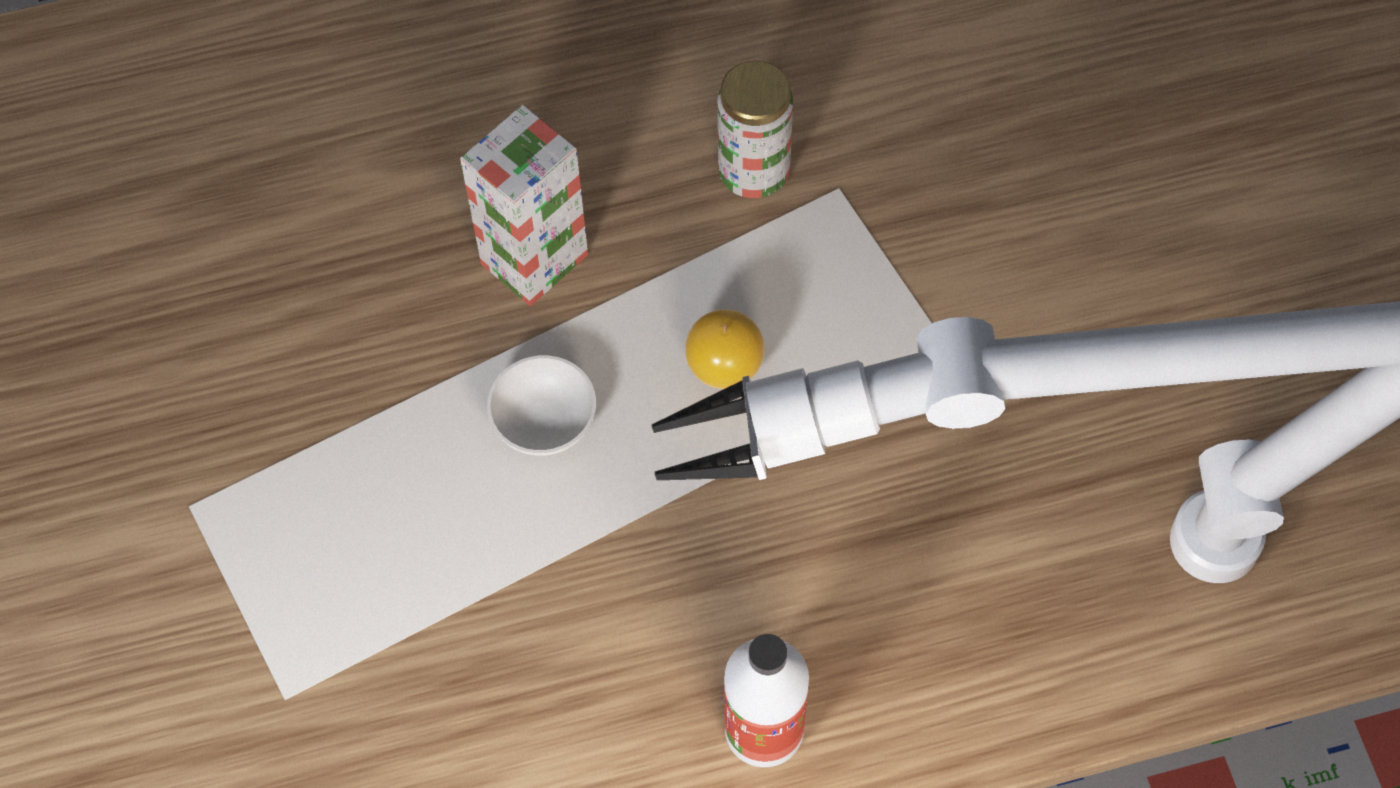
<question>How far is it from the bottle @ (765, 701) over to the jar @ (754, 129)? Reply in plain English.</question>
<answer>roughly 1.8ft</answer>
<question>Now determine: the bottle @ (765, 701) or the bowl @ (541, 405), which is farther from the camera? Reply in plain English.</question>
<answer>Farther: the bowl</answer>
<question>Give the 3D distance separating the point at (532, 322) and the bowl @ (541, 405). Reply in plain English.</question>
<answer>About 0.3ft, straight-line.</answer>
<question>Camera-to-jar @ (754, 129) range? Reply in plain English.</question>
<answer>6.7ft.</answer>
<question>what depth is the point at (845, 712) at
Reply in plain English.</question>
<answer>It's roughly 6.3ft from the lens.</answer>
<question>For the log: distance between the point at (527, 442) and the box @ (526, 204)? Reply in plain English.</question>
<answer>About 0.7ft, straight-line.</answer>
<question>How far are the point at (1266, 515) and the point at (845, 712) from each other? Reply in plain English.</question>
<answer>Approximately 1.3ft.</answer>
